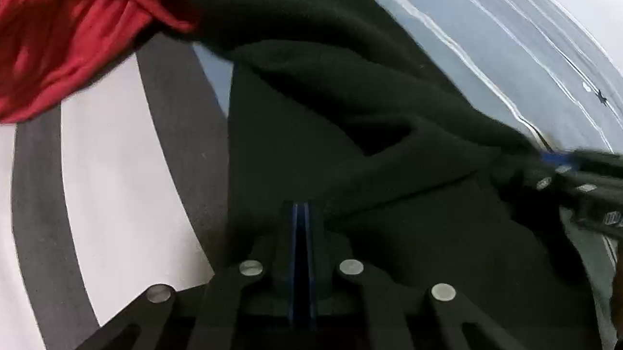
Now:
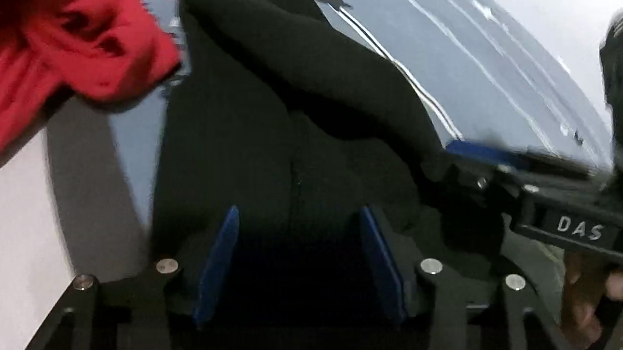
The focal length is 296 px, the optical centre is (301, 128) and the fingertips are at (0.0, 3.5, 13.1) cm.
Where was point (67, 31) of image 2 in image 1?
out of view
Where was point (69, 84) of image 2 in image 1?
[158, 21]
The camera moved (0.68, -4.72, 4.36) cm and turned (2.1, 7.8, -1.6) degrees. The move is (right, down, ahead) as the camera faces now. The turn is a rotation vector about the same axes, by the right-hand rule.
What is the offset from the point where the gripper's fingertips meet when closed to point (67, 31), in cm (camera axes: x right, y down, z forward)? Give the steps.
Match in image 1: out of view, so can't triangulate
Depth ~ 12.7 cm
Right of the camera ~ -13.8 cm
Down from the camera ~ -5.7 cm
Offset = (right, down, depth) - fingertips = (-13.8, -5.7, 12.7) - (0.0, 3.5, 13.1) = (-13.8, -9.2, -0.4) cm
Would closing now pinch that exact spot? no
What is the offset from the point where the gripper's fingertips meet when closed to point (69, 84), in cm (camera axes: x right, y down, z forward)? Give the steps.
Match in image 1: (158, 21)
Lens distortion: too large to triangulate
Depth ~ 12.9 cm
Right of the camera ~ -13.2 cm
Down from the camera ~ -2.5 cm
Offset = (right, down, depth) - fingertips = (-13.2, -2.5, 12.9) - (0.0, 3.5, 13.1) = (-13.2, -6.0, -0.2) cm
Would closing now pinch that exact spot? no
